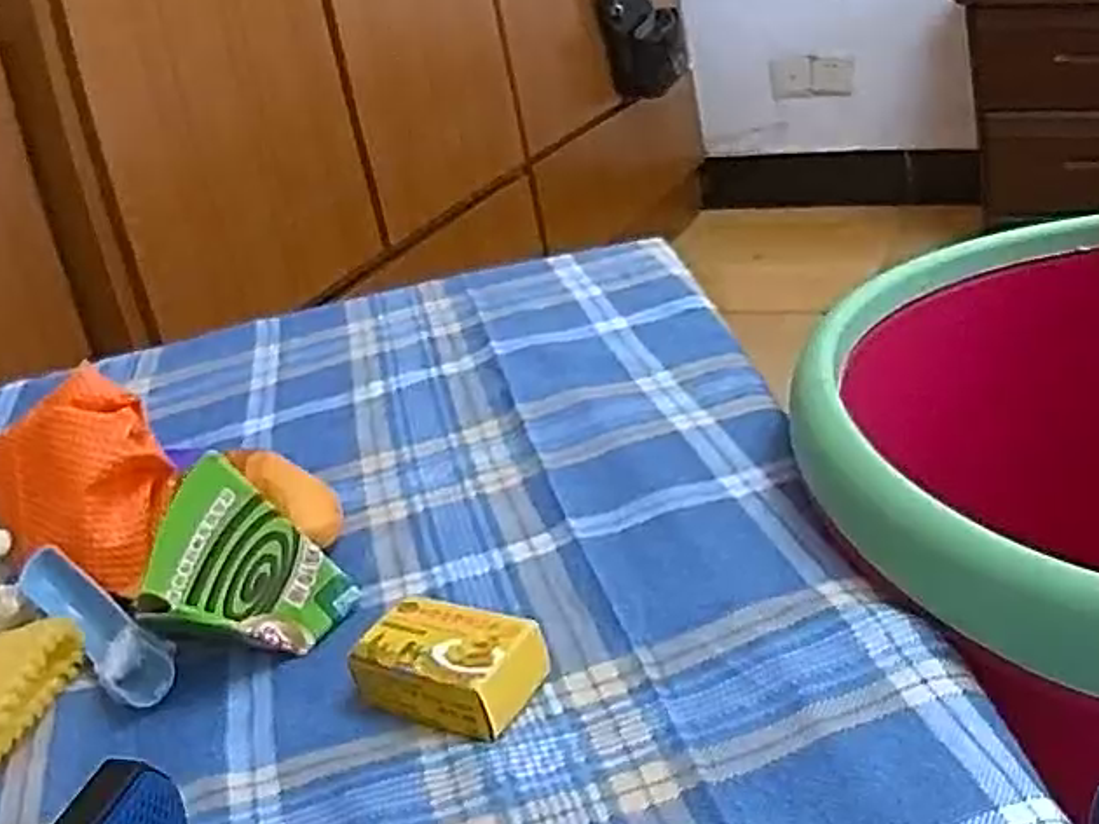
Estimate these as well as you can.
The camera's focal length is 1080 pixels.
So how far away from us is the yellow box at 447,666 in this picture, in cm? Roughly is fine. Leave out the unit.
24
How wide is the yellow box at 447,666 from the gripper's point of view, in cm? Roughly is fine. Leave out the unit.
3
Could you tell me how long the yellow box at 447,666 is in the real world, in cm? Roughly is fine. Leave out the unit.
5
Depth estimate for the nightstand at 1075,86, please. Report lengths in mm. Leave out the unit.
1696
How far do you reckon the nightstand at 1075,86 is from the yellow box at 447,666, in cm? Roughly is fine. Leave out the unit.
180
